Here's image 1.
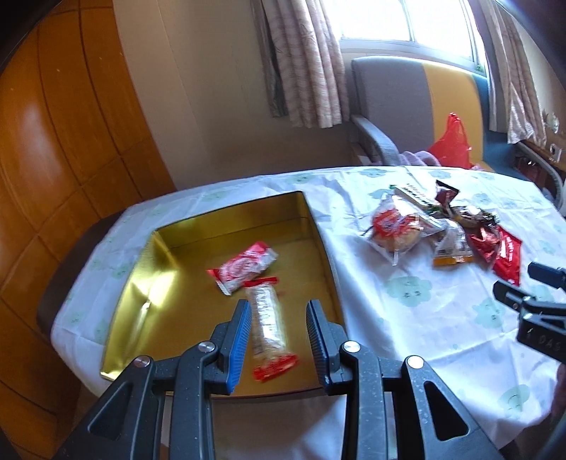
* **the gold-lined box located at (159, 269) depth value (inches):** 13.7
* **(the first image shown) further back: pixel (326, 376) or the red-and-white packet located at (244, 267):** red-and-white packet located at (244, 267)
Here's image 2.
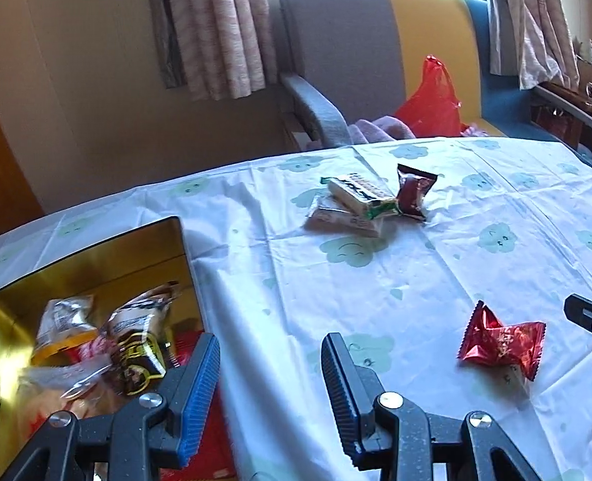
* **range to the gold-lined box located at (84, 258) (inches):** 10.9
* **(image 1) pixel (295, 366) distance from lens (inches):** 7.7
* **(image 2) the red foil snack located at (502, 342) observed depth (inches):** 7.7
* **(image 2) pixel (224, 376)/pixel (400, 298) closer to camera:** pixel (224, 376)
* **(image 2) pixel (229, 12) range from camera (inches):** 30.8
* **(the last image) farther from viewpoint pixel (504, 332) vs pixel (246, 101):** pixel (246, 101)
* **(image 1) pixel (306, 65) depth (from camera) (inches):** 29.7
